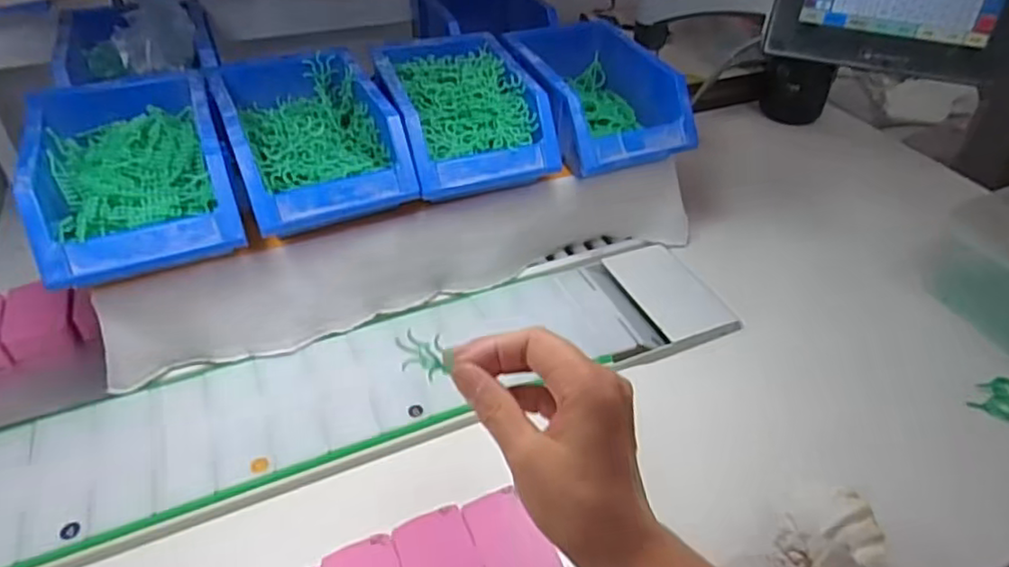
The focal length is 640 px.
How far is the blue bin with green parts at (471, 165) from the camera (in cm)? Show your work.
Edge pixels: (451, 37), (487, 192)
True span ~ 14.4 cm
Span in the image = sqrt((487 - 451)**2 + (192 - 37)**2) = 159 px
Depth = focal length * true span / span in the image = 640 * 14.4 / 159 = 58.0 cm
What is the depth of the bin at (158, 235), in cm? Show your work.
Edge pixels: (15, 202), (225, 151)
True span ~ 16.2 cm
Span in the image = sqrt((225 - 15)**2 + (202 - 151)**2) = 216 px
Depth = focal length * true span / span in the image = 640 * 16.2 / 216 = 48.0 cm
